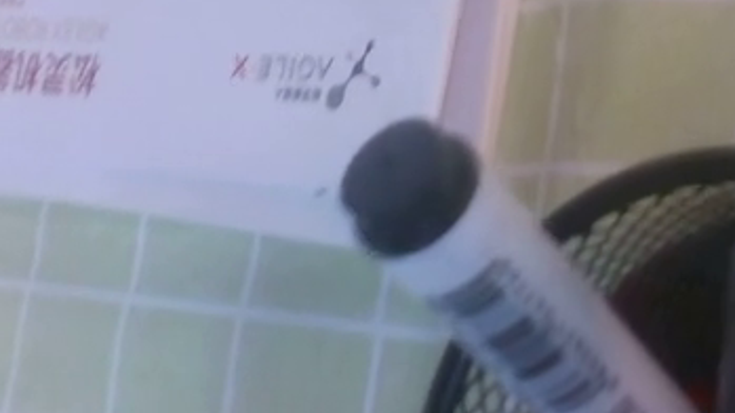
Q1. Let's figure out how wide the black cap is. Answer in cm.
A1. 1.5 centimeters.

